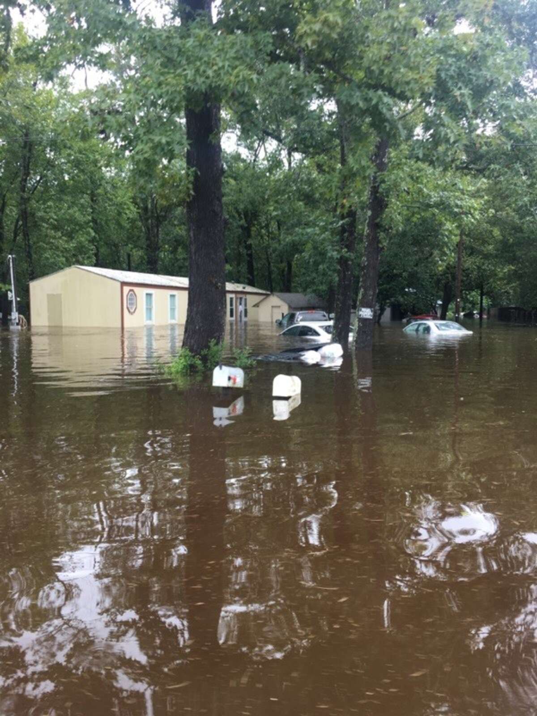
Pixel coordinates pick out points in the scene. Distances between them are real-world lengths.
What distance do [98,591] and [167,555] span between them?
0.61m

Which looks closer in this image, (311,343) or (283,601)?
(283,601)

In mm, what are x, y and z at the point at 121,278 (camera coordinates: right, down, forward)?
(-8365, -4534, 35406)

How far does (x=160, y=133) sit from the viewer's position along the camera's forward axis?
30.3ft

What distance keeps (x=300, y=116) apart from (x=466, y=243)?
3391 centimetres

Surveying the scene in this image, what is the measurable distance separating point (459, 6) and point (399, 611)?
12.9 metres

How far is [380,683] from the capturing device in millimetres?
2740

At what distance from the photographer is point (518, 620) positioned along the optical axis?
324 centimetres

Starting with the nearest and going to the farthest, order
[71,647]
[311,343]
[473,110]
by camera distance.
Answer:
[71,647]
[473,110]
[311,343]

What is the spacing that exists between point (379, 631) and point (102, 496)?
9.88 ft

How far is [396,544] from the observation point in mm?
4270

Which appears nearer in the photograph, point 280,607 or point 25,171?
point 280,607

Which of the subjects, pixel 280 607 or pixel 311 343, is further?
pixel 311 343

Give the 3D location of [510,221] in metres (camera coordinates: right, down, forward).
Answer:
(13.94, -7.84, 35.69)

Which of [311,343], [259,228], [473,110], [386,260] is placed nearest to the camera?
[473,110]

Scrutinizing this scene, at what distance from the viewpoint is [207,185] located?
516 inches

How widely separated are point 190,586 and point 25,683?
113 centimetres

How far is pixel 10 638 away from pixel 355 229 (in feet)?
66.2

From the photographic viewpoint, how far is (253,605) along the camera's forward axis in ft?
11.3

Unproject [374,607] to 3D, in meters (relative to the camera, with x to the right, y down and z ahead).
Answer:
(0.59, 1.37, 3.42)

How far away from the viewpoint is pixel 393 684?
273cm

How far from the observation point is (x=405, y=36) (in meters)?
9.70

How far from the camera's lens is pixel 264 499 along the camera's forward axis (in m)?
5.27
